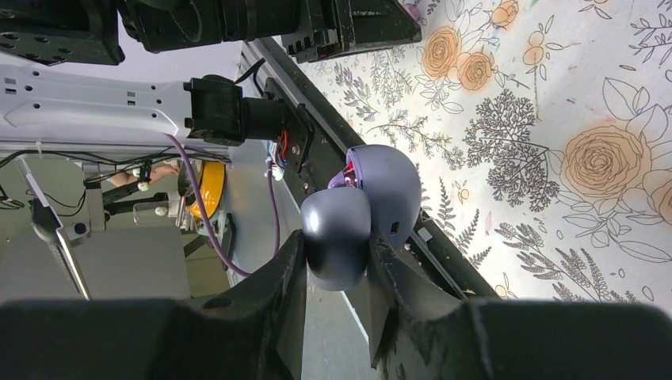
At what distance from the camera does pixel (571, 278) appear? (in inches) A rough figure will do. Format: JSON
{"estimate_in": 8}

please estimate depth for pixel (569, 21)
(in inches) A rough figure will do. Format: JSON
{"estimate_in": 8}

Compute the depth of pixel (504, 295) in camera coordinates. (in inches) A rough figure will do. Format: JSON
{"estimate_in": 9}

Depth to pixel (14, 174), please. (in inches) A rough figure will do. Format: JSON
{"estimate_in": 29}

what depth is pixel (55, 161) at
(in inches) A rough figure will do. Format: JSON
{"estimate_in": 28}

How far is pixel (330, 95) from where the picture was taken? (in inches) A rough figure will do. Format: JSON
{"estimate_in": 17}

